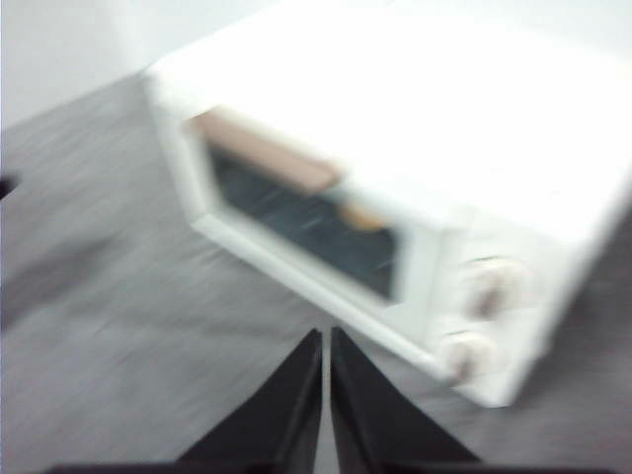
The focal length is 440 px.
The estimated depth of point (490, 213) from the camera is 23.3cm.
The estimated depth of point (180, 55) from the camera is 39.0cm.
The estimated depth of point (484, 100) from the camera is 30.2cm.
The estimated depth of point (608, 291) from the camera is 43.1cm.
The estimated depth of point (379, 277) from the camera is 35.1cm.
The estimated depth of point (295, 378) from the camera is 9.2cm.
